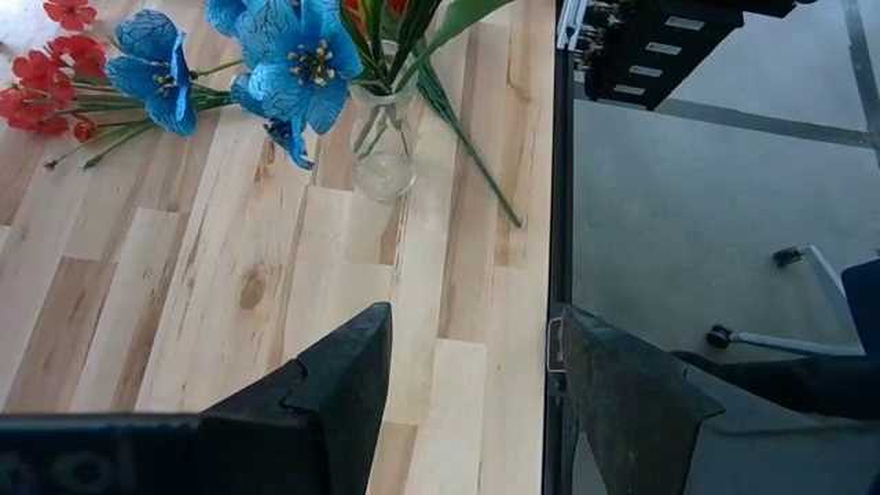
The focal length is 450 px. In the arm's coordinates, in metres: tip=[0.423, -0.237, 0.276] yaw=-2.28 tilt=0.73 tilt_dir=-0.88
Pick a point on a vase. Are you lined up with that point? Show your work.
Vase: at (377, 118)
Spot straight below the gripper: (407, 394)
Error right in the picture ≈ -0.033 m
Error up in the picture ≈ 0.178 m
Picture right, in the arm's axes = (cos(yaw), sin(yaw)) = (cos(-2.28), sin(-2.28)) = (-0.651, -0.759)
Picture up, in the arm's axes = (-sin(yaw), cos(yaw)) = (0.759, -0.651)
Move = error right × picture right + error up × picture up = -0.033 × (-0.651, -0.759) + 0.178 × (0.759, -0.651) = (0.157, -0.091) m
New position = tip + move = (0.423, -0.237) + (0.157, -0.091) = (0.580, -0.328) m
Distance to move = √(0.157² + (-0.091)²) = 0.181 m
Lined up (within 0.02 m)? 0.181 ≥ 0.02, so no
